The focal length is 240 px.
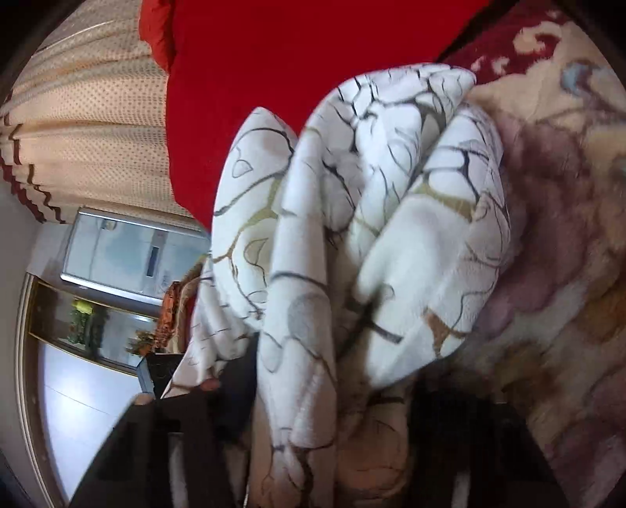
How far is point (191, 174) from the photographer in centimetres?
66.8

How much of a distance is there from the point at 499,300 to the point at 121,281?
5.411 ft

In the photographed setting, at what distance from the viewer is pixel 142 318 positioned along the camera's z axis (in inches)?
55.92

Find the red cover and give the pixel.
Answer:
(294, 59)

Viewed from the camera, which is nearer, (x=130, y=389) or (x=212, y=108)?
(x=212, y=108)

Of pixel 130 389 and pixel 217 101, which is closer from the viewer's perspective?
pixel 217 101

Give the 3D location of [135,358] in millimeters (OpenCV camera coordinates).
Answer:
(-1386, 639, 1360)

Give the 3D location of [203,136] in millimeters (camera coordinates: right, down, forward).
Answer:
(-293, -356, 493)

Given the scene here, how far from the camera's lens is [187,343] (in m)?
0.877

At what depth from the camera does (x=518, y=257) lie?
8.2cm

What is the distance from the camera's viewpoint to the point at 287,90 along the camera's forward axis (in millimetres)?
289

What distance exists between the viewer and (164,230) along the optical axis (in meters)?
1.279

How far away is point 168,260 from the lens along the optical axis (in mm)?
1271

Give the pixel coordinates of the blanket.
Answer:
(567, 235)

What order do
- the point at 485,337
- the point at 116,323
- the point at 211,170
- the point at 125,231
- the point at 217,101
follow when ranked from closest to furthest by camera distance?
the point at 485,337, the point at 217,101, the point at 211,170, the point at 125,231, the point at 116,323

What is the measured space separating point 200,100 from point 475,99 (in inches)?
21.99

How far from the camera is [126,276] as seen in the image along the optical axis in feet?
3.732

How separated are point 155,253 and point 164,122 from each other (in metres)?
0.837

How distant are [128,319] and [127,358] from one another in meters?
0.312
